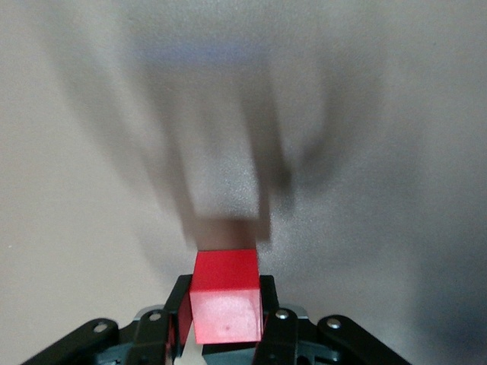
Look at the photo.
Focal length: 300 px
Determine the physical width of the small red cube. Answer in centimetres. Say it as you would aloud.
three centimetres
